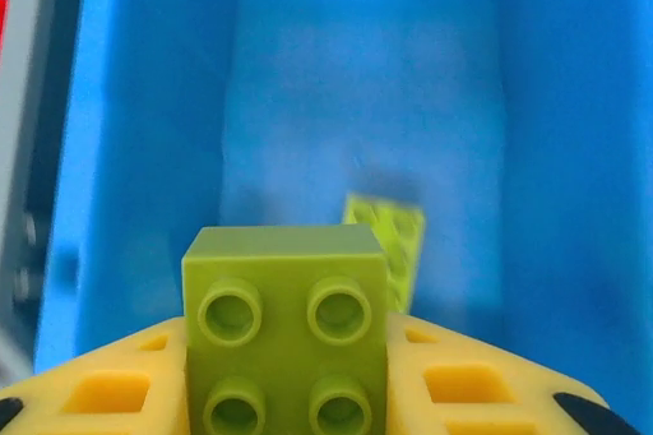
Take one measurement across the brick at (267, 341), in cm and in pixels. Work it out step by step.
Real span ~ 3.0 cm
Endpoints: (188, 341), (387, 341)
Span in pixels = 387 - 188 = 199 px
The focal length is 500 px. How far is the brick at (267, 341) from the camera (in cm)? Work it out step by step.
Distance = focal length * real span / span in pixels = 500 * 3.0 / 199 = 7.5 cm
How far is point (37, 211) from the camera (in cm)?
13.5
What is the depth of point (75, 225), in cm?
13.0
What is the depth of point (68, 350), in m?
0.12
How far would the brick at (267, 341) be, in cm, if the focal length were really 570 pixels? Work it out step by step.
Distance = focal length * real span / span in pixels = 570 * 3.0 / 199 = 8.6 cm
